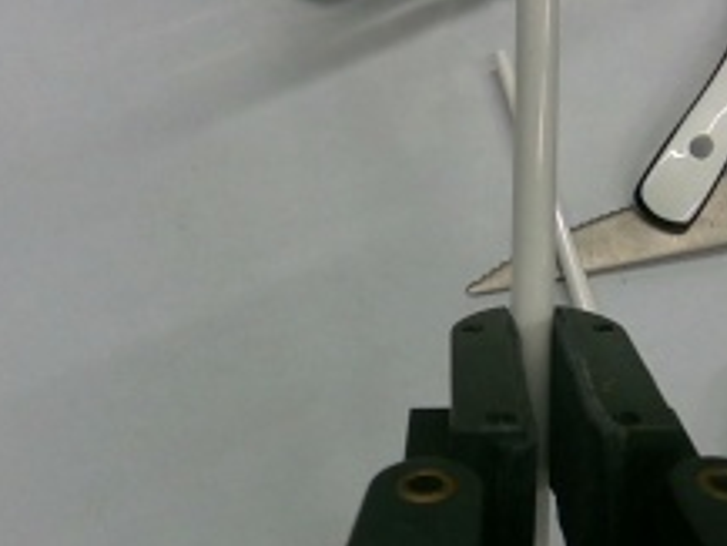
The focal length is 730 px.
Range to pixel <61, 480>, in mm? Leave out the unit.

174

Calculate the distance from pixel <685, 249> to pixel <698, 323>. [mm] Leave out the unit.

20

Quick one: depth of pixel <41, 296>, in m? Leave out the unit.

0.190

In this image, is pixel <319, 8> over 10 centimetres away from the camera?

Yes

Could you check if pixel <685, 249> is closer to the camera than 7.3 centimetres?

No

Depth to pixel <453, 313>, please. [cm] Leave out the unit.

18.0

